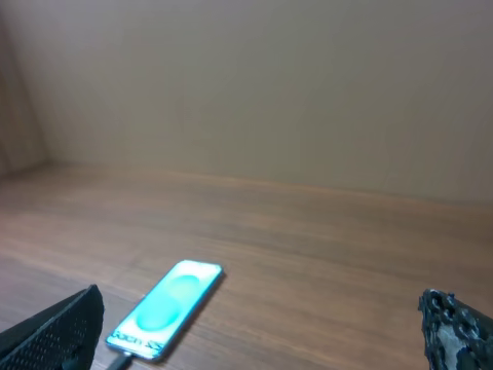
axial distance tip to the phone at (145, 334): 7 in.
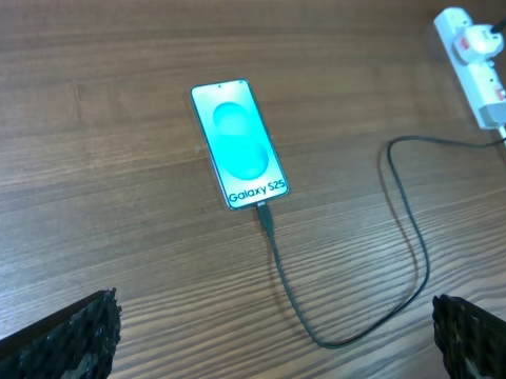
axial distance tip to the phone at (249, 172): 10 in.
